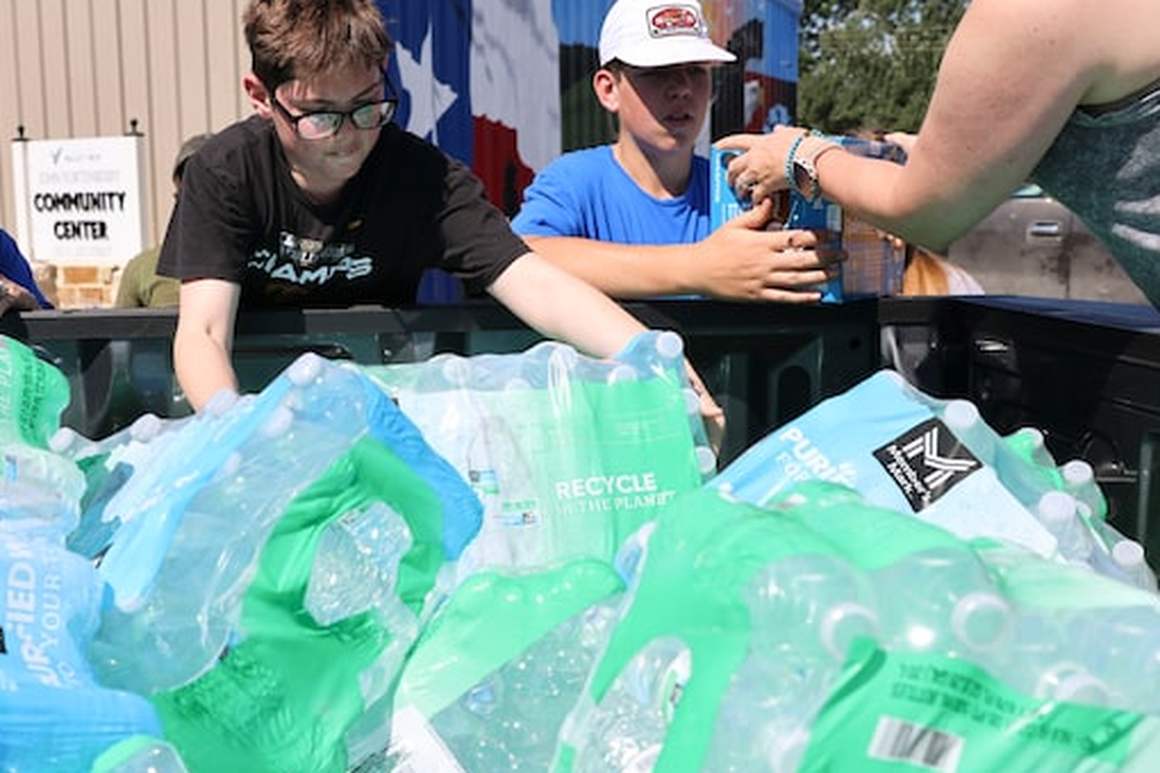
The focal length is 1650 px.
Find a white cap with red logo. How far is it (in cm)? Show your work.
Location: (656, 30)
Edges: (603, 26), (733, 55)
Size in pixels = sqrt((733 - 603)^2 + (55 - 26)^2) = 133 px
Actual size ≈ 21.3 cm
Distance = focal length * actual size / size in pixels = 1650 * 21.3 / 133 = 264.2 cm
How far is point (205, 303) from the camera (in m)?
1.81
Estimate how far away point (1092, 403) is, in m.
1.63
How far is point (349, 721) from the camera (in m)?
1.29
